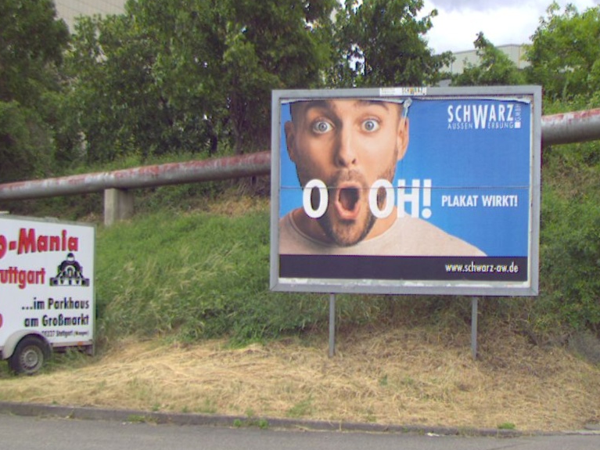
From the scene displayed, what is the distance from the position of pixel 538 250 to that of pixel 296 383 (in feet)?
17.3

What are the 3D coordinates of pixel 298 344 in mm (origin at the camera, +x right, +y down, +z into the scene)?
(-24, 1740, 11592)

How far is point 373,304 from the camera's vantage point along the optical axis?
1205 cm

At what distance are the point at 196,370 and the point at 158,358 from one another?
1.66 m

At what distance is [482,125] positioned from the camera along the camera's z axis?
1101 centimetres

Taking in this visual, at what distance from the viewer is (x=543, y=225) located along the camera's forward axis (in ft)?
35.2

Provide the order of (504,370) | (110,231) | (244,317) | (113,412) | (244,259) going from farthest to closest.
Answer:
(110,231) → (244,259) → (244,317) → (504,370) → (113,412)

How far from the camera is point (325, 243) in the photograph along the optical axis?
36.9ft

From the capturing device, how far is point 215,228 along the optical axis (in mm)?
16858

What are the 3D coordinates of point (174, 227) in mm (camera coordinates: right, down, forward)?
(-2840, 61, 17686)

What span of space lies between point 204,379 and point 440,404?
115 inches

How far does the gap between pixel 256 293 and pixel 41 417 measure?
486cm

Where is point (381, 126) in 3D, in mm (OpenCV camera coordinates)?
(1157, -1344, 11206)

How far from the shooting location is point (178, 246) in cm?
1620

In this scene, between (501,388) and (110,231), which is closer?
(501,388)

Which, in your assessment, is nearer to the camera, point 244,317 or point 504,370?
point 504,370

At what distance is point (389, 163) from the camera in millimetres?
11179

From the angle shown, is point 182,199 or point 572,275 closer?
point 572,275

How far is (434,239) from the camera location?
11011mm

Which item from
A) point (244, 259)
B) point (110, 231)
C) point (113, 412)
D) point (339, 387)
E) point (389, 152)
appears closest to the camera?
point (113, 412)

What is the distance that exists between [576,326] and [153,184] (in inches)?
598

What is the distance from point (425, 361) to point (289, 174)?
324 cm

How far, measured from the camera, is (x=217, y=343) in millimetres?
11925
